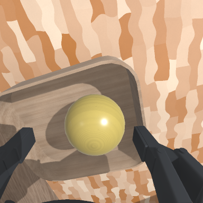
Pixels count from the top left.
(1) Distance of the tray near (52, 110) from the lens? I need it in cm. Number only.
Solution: 14.1
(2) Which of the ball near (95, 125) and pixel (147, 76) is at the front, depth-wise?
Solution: ball near (95, 125)
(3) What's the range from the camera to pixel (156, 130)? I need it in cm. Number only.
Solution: 16.5
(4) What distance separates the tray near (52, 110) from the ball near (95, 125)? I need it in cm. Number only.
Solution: 7.5
